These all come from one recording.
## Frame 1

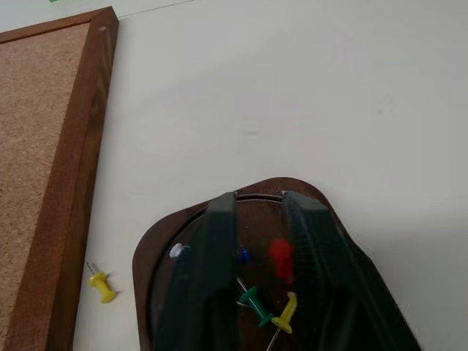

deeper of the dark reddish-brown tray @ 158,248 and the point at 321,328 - The dark reddish-brown tray @ 158,248.
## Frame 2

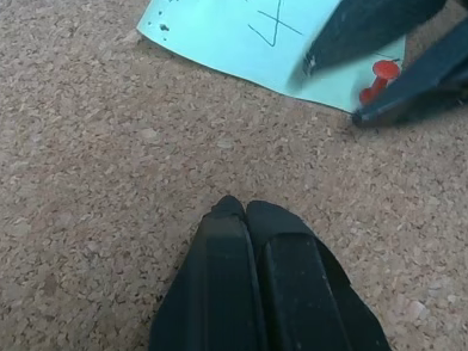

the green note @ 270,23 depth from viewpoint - 14.4 cm.
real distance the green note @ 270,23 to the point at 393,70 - 4.1 cm.
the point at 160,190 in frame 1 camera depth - 15.7 cm.
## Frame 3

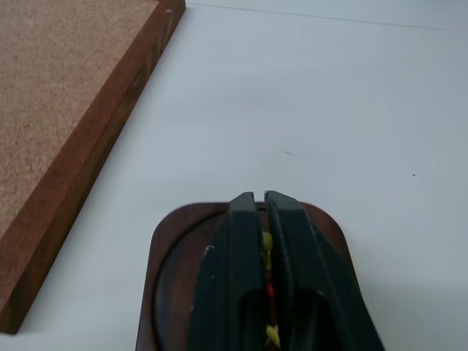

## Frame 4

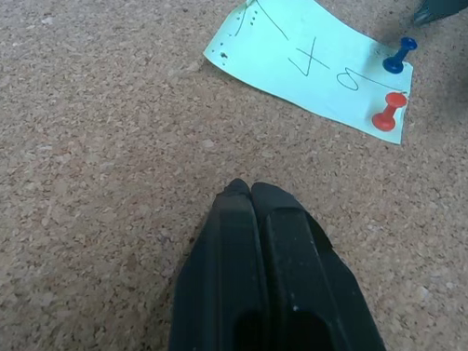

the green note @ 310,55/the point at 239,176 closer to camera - The point at 239,176.
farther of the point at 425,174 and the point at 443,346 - The point at 425,174.
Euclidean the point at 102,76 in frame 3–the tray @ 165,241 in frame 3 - 13.6 cm.
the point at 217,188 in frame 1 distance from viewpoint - 15.4 cm.
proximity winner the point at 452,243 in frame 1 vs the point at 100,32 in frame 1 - The point at 452,243 in frame 1.
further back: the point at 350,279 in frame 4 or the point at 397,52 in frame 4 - The point at 397,52 in frame 4.
